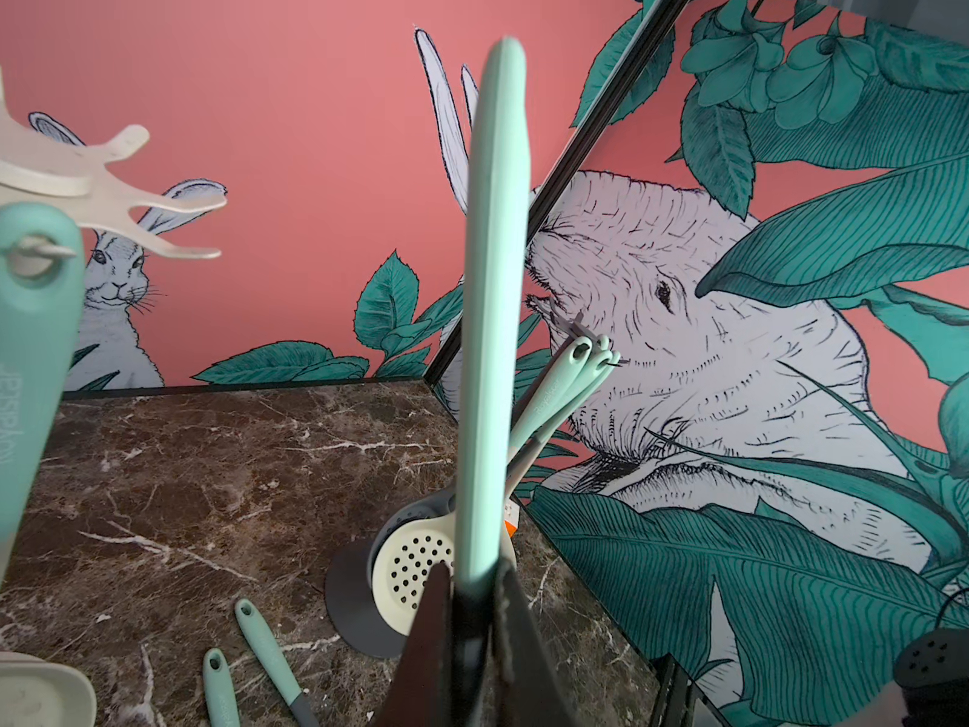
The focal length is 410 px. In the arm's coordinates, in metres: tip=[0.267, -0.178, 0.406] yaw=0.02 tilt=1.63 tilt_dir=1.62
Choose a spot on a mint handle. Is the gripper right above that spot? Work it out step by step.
Mint handle: at (495, 283)
Spot straight below the gripper: below the picture
Error right in the picture ≈ -0.032 m
Error up in the picture ≈ -0.002 m
Picture right, in the arm's axes = (cos(yaw), sin(yaw)) = (cos(0.02), sin(0.02)) = (1.000, 0.020)
Picture up, in the arm's axes = (-sin(yaw), cos(yaw)) = (-0.020, 1.000)
Move = error right * picture right + error up * picture up = -0.032 * (1.000, 0.020) + (-0.002) * (-0.020, 1.000) = (-0.032, -0.003) m
Goal = tip + move = (0.267, -0.178) + (-0.032, -0.003) = (0.235, -0.181) m
Distance to move = sqrt((-0.032)^2 + (-0.003)^2) = 0.032 m
Lined up (within 0.02 m)? 0.032 >= 0.02, so no
